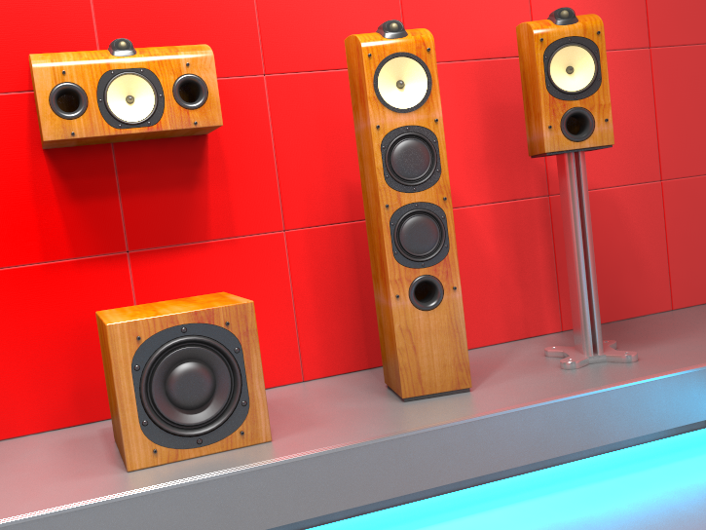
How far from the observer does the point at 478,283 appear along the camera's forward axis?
305 cm

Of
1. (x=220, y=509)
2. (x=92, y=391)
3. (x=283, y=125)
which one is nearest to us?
(x=220, y=509)

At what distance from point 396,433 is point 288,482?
0.29m

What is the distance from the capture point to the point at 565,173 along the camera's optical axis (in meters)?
2.61

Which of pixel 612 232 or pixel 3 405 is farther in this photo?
pixel 612 232

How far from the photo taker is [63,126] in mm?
2330

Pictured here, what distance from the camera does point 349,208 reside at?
2.87m

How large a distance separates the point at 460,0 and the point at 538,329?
47.0 inches

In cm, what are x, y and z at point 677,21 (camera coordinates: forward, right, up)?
(330, 123, 92)

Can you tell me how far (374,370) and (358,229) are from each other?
1.56 feet

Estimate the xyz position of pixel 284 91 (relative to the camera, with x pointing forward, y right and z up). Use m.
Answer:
(2.78, -0.22, 0.56)

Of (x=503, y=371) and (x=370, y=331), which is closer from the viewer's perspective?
(x=503, y=371)

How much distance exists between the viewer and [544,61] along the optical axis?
2.51 m

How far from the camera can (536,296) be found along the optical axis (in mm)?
3130

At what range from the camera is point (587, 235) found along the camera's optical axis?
8.50ft

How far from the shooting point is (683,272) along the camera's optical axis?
3355 mm

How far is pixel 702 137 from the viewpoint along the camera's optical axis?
3.37 meters

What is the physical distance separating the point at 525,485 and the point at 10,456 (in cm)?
140

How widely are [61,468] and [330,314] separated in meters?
1.02

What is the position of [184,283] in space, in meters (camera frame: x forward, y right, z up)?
(2.69, -0.53, -0.06)

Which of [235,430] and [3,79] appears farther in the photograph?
[3,79]

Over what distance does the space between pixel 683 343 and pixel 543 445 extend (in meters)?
0.78

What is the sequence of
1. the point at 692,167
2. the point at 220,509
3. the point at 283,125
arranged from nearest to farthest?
1. the point at 220,509
2. the point at 283,125
3. the point at 692,167
